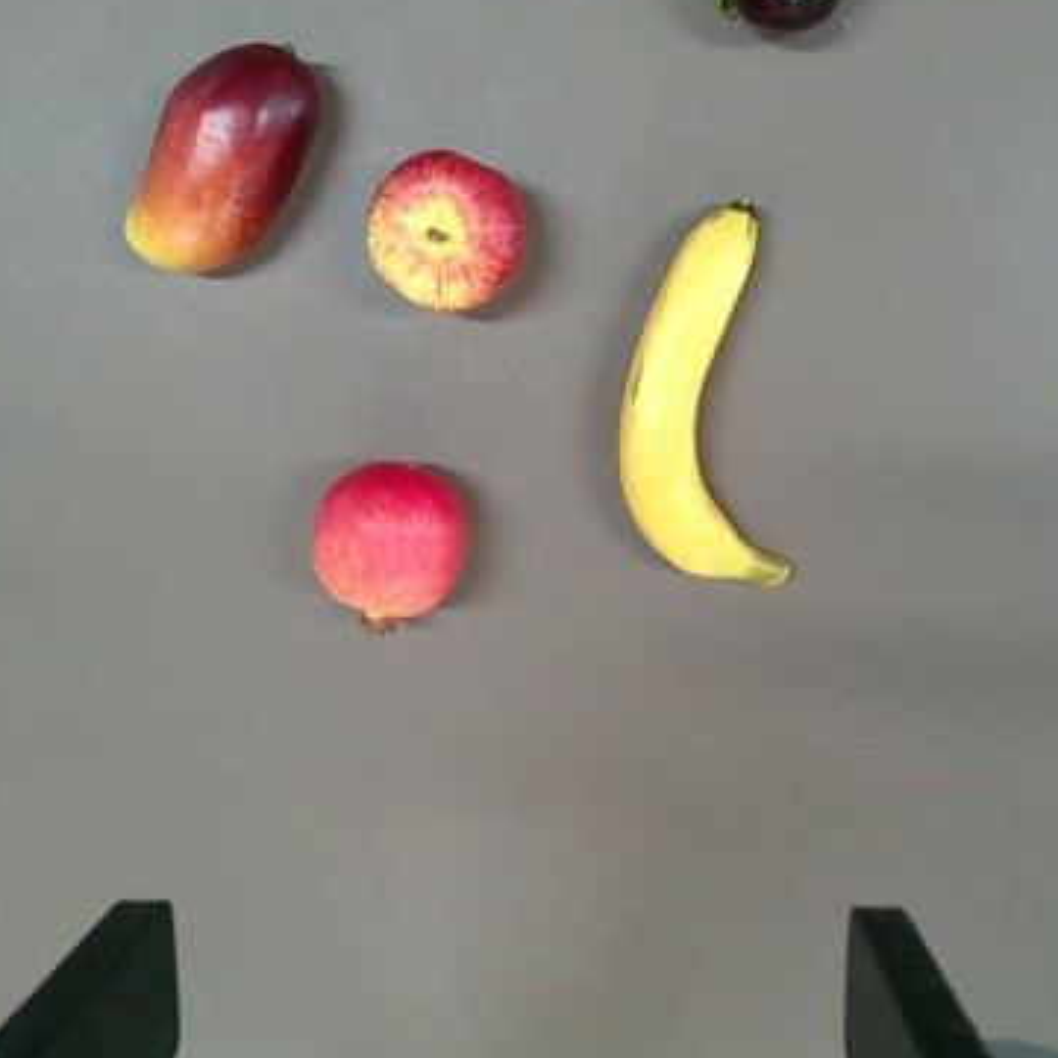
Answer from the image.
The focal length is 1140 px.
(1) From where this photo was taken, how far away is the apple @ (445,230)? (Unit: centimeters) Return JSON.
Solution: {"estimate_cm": 51.9}
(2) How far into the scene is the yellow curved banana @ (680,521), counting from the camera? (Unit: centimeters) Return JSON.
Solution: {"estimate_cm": 57.0}
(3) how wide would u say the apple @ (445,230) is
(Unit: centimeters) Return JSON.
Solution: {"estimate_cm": 7.2}
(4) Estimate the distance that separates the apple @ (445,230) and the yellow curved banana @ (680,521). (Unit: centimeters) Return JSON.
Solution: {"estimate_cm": 18.0}
